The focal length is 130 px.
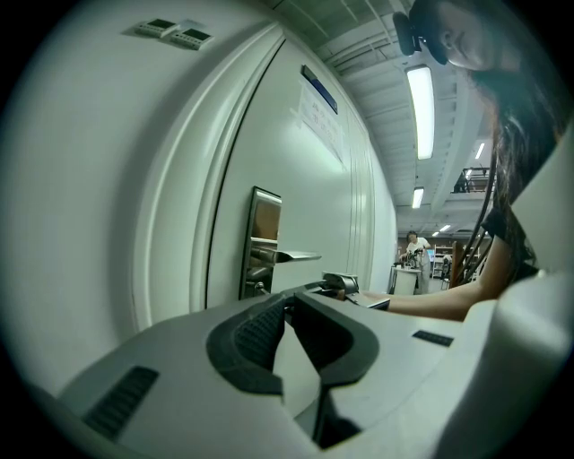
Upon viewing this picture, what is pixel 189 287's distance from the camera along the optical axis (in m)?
0.18

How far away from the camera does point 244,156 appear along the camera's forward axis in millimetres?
248

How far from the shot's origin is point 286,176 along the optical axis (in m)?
0.33

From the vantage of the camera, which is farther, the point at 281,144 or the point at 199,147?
the point at 281,144

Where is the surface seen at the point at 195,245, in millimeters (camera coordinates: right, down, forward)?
(-147, 26, 188)

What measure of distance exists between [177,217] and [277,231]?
0.620ft

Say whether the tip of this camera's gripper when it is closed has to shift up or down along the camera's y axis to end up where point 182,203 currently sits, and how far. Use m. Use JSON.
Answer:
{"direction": "up", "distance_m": 0.089}

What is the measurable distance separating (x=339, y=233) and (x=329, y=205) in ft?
0.44

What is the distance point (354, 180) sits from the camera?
0.68 meters

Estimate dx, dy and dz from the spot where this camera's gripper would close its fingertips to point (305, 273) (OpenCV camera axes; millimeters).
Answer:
(42, 79, 272)

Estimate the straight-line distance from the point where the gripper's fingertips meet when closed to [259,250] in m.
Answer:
0.16

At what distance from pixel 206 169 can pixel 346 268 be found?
0.65 meters

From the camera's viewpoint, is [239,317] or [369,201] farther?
[369,201]

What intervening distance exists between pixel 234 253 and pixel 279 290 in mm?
151

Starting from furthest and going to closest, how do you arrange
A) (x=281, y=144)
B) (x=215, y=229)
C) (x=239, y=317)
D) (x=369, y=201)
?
(x=369, y=201), (x=281, y=144), (x=215, y=229), (x=239, y=317)

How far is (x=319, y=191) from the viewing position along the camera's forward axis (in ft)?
1.43

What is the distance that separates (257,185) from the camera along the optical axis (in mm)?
272

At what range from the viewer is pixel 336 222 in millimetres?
521

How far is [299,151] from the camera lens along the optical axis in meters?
0.36

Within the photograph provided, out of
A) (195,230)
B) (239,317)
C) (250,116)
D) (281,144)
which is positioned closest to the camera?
(239,317)

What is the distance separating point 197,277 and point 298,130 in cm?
45.6

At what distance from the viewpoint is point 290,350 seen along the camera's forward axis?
12.88 inches

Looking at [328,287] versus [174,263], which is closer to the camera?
[174,263]

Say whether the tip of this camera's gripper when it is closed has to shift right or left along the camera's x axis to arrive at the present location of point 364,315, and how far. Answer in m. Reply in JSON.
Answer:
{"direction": "right", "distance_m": 0.037}

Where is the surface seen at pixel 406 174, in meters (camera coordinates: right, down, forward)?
(2.340, -1.074, 2.061)

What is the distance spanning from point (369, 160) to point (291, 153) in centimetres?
96.6

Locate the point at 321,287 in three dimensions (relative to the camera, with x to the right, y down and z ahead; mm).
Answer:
(65, 115, 248)
